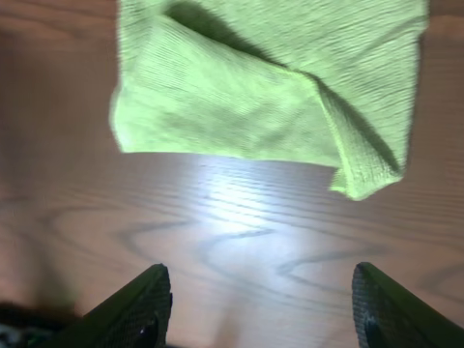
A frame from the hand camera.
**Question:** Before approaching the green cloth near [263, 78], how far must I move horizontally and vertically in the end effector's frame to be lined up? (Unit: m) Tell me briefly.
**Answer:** Go 0.004 m right and 0.036 m up.

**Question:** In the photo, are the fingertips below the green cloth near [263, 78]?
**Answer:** Yes.

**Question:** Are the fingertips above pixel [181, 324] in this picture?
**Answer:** Yes.

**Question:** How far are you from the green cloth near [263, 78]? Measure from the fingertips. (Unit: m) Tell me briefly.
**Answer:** My estimate: 0.186 m.

